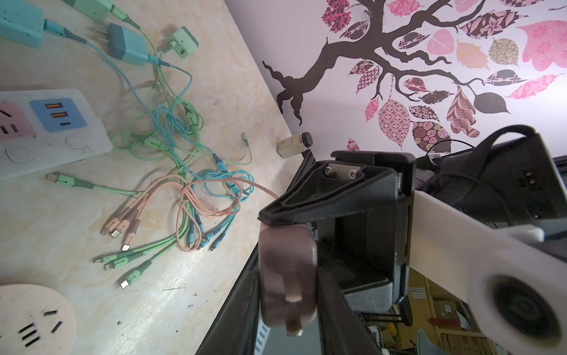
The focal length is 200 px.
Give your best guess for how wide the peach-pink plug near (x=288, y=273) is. approx. 25 millimeters
